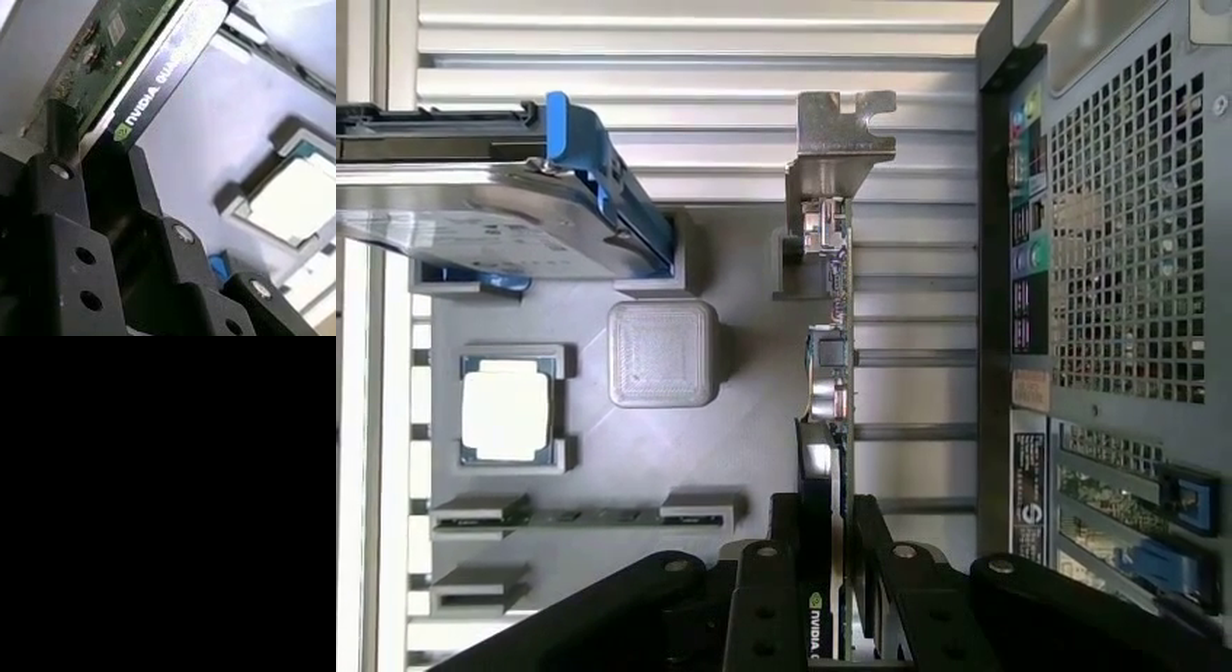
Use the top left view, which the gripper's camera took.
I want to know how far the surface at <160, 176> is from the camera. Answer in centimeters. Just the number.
31.1

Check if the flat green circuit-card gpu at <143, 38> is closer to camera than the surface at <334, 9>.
yep

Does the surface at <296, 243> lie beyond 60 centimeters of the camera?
nope

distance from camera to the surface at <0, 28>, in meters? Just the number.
0.262

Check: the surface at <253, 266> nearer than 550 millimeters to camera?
yep

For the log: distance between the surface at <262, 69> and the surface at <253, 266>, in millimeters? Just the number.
126

